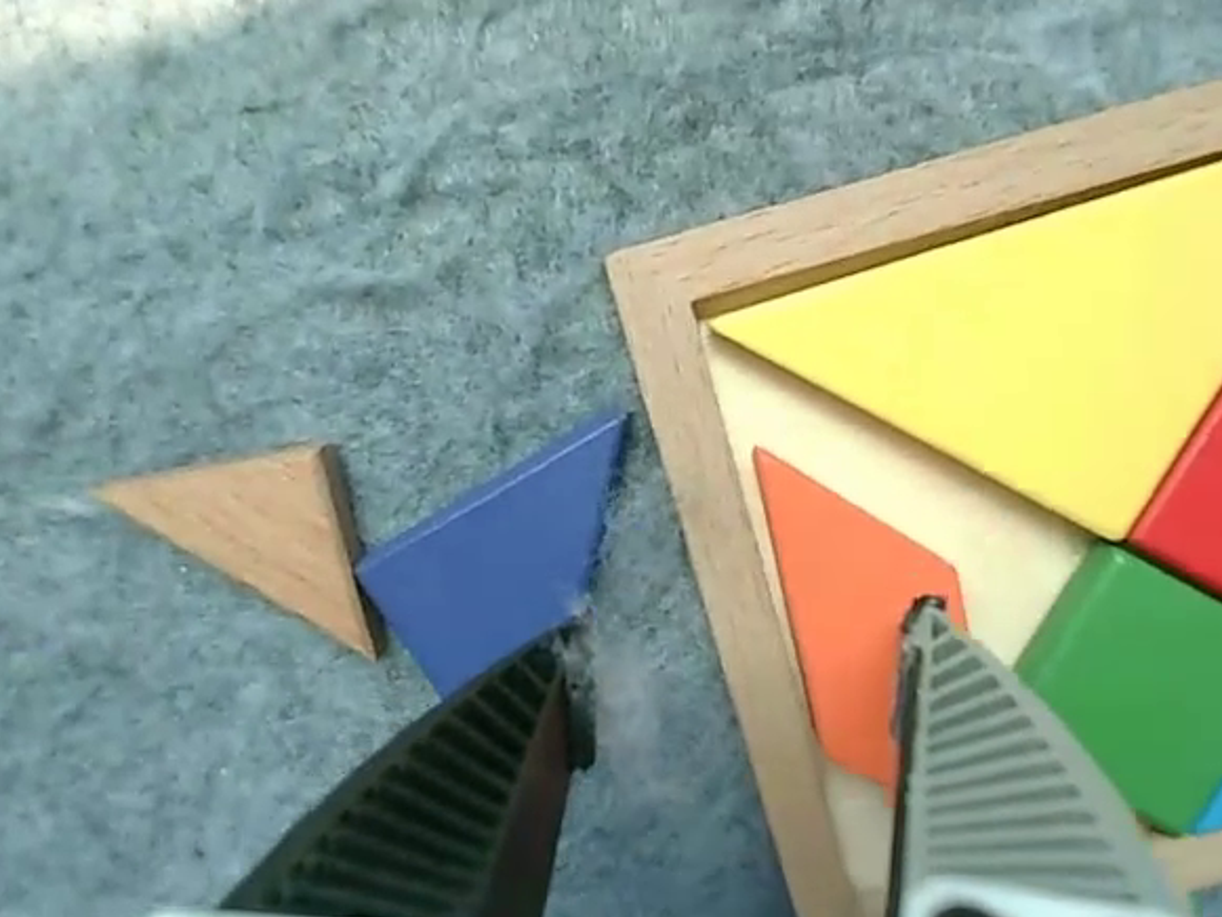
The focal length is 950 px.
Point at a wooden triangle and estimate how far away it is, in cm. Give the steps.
Location: (259, 537)
Edges: (233, 578), (313, 444)
Apparent span = √((313 − 233)² + (578 − 444)²) = 156 px
Actual span ≈ 2.3 cm
Distance from the camera = focal length × actual span ÷ apparent span = 950 × 2.3 ÷ 156 = 14.0 cm
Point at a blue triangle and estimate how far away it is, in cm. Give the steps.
Location: (503, 556)
Edges: (392, 630), (608, 504)
Apparent span = √((608 − 392)² + (630 − 504)²) = 250 px
Actual span ≈ 3.7 cm
Distance from the camera = focal length × actual span ÷ apparent span = 950 × 3.7 ÷ 250 = 14.1 cm
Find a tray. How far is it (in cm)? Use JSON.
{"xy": [659, 402], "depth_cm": 13.4}
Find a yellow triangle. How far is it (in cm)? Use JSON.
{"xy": [1048, 348], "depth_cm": 13.3}
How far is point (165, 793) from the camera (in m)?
0.152
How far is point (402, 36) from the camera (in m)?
0.134
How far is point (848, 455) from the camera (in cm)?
14.2
